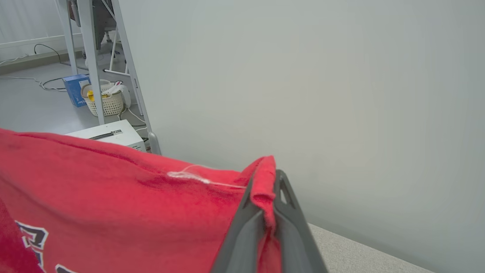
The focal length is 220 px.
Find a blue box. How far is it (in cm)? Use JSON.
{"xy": [74, 82], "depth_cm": 135.6}
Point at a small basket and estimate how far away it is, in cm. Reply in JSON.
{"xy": [113, 103], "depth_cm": 129.9}
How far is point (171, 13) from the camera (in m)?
0.507
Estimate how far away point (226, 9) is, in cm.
43.6
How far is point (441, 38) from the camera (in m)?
0.299
